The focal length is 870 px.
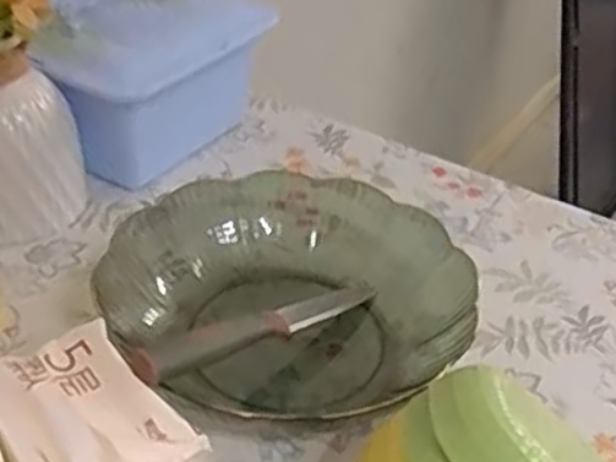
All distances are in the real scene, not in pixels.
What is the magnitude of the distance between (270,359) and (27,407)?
0.620ft

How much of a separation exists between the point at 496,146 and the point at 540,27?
0.333 meters

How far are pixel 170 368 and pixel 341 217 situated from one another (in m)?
0.236

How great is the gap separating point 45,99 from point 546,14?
1.649 meters

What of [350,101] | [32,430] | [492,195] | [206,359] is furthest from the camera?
[350,101]

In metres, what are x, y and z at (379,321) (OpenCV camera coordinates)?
(0.050, 0.064, 0.612)

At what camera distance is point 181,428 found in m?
0.450

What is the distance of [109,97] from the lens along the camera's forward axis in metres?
0.667

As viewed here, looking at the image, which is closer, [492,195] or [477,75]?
[492,195]

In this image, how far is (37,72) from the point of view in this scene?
2.102ft

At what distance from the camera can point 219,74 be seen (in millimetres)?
733

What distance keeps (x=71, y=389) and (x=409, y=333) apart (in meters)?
0.240

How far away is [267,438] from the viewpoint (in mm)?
516

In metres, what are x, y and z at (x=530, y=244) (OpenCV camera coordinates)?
(0.182, 0.011, 0.702)

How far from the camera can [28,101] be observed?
0.639m

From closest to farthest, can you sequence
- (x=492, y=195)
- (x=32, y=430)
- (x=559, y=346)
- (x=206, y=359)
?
(x=32, y=430) → (x=206, y=359) → (x=559, y=346) → (x=492, y=195)

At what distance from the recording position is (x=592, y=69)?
76.90 inches

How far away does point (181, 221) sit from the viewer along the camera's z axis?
0.654m

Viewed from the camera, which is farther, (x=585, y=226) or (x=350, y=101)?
(x=350, y=101)

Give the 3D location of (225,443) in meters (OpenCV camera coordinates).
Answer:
(-0.048, 0.123, 0.503)

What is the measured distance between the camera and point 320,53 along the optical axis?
1.600m

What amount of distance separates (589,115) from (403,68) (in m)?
0.536
